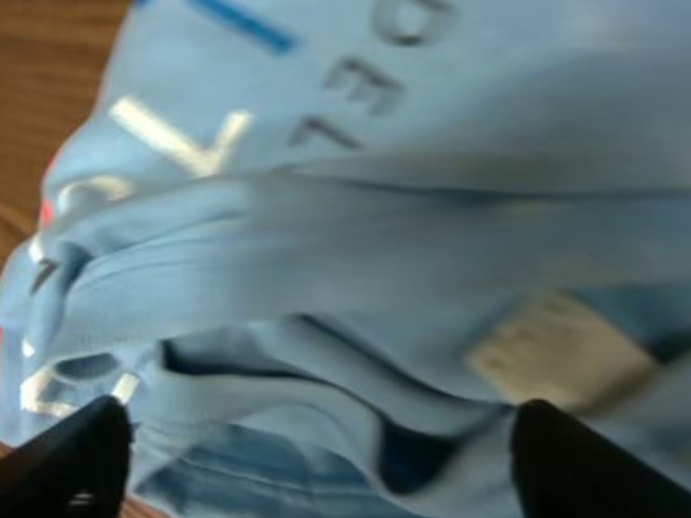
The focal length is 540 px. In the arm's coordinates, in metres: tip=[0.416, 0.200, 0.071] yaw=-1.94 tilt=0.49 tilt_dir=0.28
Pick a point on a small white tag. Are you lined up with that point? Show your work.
Small white tag: pixel (556, 356)
Going straight down, the gripper lands at: (355, 380)
Error right in the image ≈ 0.042 m
Error up in the image ≈ 0.010 m
Image right, in the arm's axes = (cos(yaw), sin(yaw)) = (cos(-1.94), sin(-1.94)) = (-0.361, -0.933)
Image up, in the arm's axes = (-sin(yaw), cos(yaw)) = (0.933, -0.361)
Move = error right · image right + error up · image up = 0.042 · (-0.361, -0.933) + 0.010 · (0.933, -0.361) = (-0.006, -0.043) m
New position = tip + move = (0.416, 0.200) + (-0.006, -0.043) = (0.410, 0.157) m
Length of the move = √((-0.006)² + (-0.043)²) = 0.043 m
Lined up (within 0.02 m)? 0.043 ≥ 0.02, so no
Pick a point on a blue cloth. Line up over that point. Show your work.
Blue cloth: pixel (425, 129)
Going straight down, the gripper lands at: (355, 380)
Error right in the image ≈ 0.015 m
Error up in the image ≈ 0.056 m
Image right, in the arm's axes = (cos(yaw), sin(yaw)) = (cos(-1.94), sin(-1.94)) = (-0.361, -0.933)
Image up, in the arm's axes = (-sin(yaw), cos(yaw)) = (0.933, -0.361)
Move = error right · image right + error up · image up = 0.015 · (-0.361, -0.933) + 0.056 · (0.933, -0.361) = (0.047, -0.034) m
New position = tip + move = (0.416, 0.200) + (0.047, -0.034) = (0.463, 0.166) m
Length of the move = √(0.047² + (-0.034)²) = 0.058 m
Already lined up (within 0.02 m)? 0.058 ≥ 0.02, so no
